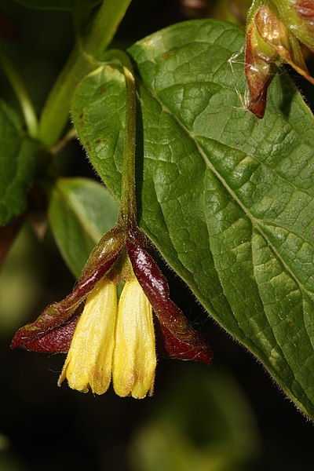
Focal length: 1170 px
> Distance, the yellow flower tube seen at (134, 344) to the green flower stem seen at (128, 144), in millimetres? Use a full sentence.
The distance separating the yellow flower tube seen at (134, 344) and the green flower stem seen at (128, 144) is roughly 24 millimetres.
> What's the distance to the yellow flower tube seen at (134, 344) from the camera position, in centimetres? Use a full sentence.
The distance from the camera to the yellow flower tube seen at (134, 344) is 14.2 centimetres.
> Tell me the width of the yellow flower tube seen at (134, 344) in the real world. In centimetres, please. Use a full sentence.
The real-world width of the yellow flower tube seen at (134, 344) is close to 0.5 centimetres.
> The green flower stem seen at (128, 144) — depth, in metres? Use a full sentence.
The range from the camera to the green flower stem seen at (128, 144) is 0.142 metres.
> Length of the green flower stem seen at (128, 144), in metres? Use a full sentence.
Lengthwise, the green flower stem seen at (128, 144) comes in at around 0.021 metres.
